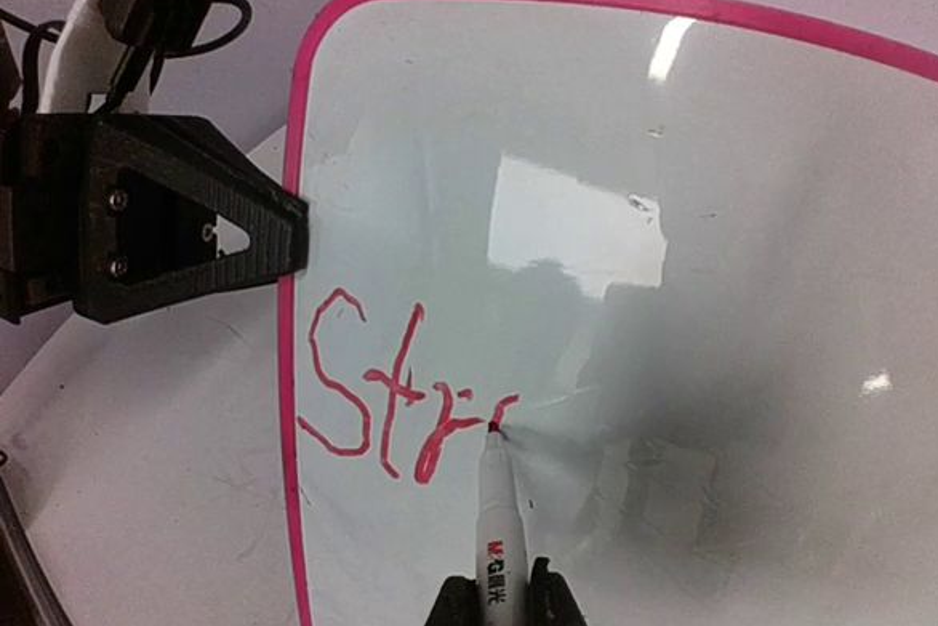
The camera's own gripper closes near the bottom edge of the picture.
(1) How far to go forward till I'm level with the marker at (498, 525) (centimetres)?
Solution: 1
